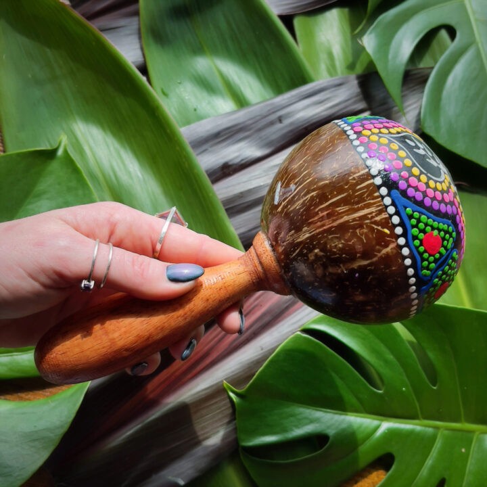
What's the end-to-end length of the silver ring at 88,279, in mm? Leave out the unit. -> 22
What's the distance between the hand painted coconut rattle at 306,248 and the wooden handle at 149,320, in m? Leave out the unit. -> 0.074
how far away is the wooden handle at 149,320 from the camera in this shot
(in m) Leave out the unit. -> 0.319
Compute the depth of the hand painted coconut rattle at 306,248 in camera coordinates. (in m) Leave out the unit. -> 0.307
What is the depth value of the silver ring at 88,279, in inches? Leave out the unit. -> 12.5
